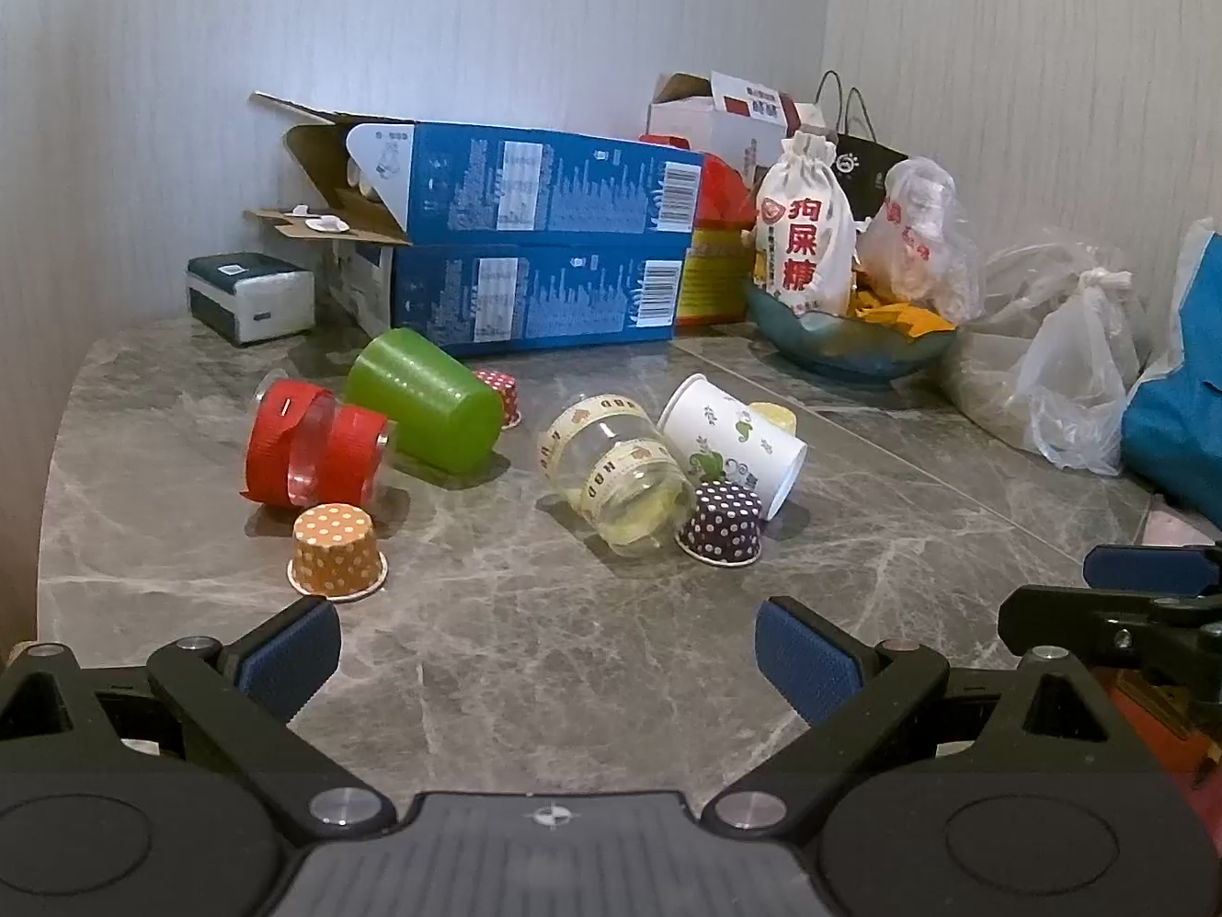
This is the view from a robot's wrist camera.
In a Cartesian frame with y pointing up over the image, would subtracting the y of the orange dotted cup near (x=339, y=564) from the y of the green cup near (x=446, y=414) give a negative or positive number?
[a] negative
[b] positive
[b]
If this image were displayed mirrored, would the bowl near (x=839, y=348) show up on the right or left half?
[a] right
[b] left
[b]
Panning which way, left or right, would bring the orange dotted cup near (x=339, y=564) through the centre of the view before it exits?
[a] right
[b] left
[b]
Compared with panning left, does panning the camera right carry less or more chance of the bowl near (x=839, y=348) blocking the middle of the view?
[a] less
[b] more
[b]
